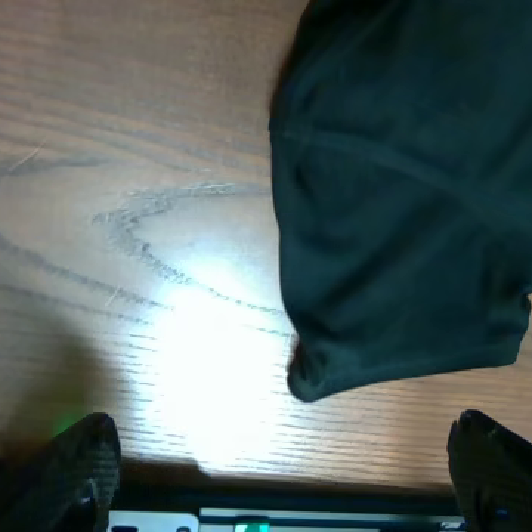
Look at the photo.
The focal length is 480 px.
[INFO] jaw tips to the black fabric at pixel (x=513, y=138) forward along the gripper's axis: 20.8 centimeters
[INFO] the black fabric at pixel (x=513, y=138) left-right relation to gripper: right
